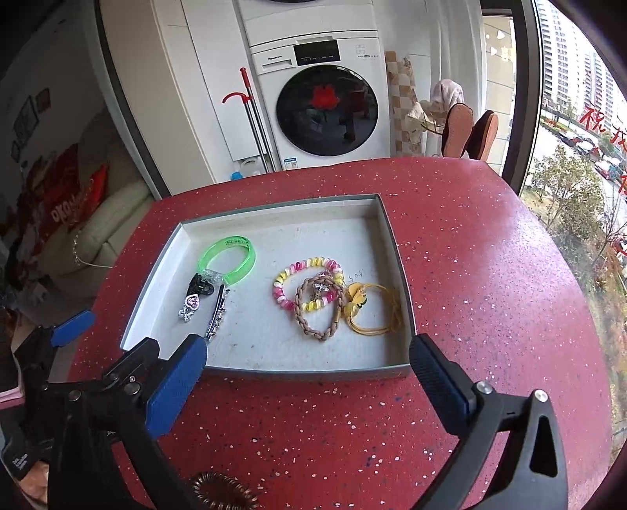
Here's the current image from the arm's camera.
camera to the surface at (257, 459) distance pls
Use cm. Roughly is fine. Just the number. 15
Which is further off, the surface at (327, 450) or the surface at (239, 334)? surface at (239, 334)
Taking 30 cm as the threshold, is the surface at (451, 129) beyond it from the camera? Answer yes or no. yes
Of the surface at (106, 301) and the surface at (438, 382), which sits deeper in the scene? surface at (106, 301)
